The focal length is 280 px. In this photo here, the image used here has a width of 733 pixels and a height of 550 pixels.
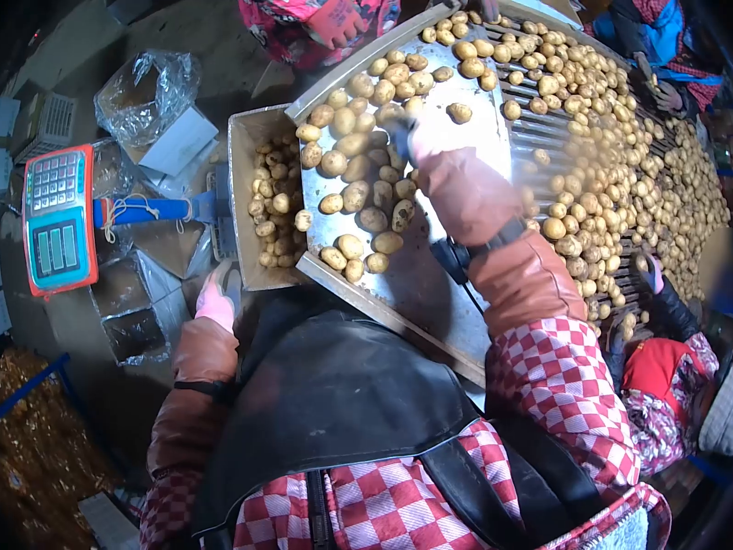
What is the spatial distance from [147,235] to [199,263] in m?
0.375

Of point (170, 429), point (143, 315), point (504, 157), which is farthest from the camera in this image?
point (143, 315)

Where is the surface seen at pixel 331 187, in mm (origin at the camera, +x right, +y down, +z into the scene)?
(-65, -164, 508)

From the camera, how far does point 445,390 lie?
0.207m

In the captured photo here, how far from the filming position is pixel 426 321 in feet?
1.891

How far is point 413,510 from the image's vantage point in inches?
4.15

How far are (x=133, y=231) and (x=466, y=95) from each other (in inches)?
51.27

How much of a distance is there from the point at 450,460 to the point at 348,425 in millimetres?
73

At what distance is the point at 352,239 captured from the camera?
0.504 meters

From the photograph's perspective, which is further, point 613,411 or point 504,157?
point 504,157

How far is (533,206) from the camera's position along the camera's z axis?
0.524 meters

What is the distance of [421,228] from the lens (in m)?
0.538

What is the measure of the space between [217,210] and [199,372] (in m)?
0.662

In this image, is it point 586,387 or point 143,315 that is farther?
point 143,315

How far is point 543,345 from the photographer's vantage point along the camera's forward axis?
0.734 ft

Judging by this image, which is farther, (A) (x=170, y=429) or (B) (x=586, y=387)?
(A) (x=170, y=429)

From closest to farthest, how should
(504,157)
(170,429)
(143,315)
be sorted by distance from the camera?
(170,429), (504,157), (143,315)

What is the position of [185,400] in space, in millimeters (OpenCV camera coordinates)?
(-262, 183, 317)

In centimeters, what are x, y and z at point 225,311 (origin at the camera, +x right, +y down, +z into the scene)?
(-24.0, 6.2, 43.7)

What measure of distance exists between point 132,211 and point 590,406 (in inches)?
32.32

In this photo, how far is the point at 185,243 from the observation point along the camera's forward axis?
3.419 feet

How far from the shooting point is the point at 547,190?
0.555 meters

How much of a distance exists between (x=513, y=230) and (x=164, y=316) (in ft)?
4.295
